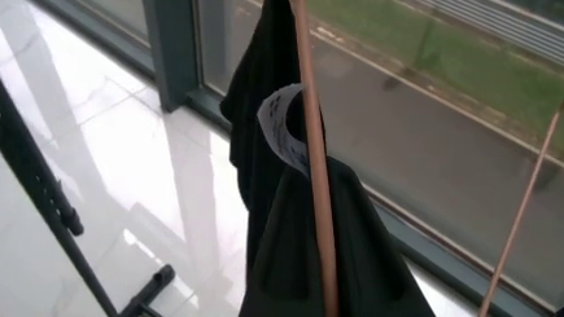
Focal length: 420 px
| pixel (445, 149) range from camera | 110 centimetres. |
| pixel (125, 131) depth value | 152 centimetres. |
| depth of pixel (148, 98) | 164 centimetres. |
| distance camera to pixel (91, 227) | 126 centimetres. |
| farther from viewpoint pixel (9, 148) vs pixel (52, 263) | Pixel (52, 263). |
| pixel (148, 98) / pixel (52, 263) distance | 72 centimetres. |
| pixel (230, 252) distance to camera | 125 centimetres. |
